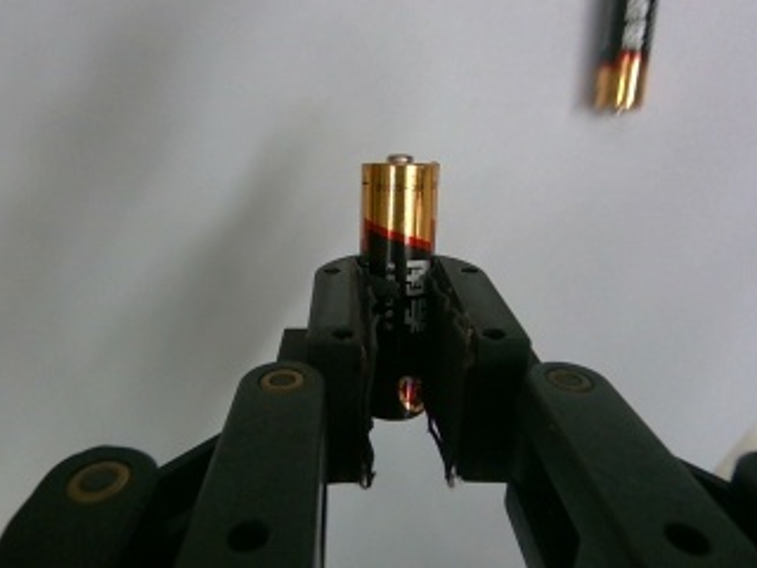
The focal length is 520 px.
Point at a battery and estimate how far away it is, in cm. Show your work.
Pixel: (620, 84)
Endpoints: (603, 52), (650, 58)
Span in the image = √((650 - 603)² + (58 - 52)²) = 47 px
Actual span ≈ 1.4 cm
Depth = focal length × actual span / span in the image = 520 × 1.4 / 47 = 15.5 cm
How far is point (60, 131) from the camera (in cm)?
16.0
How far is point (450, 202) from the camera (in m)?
0.17
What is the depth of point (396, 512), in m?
0.20
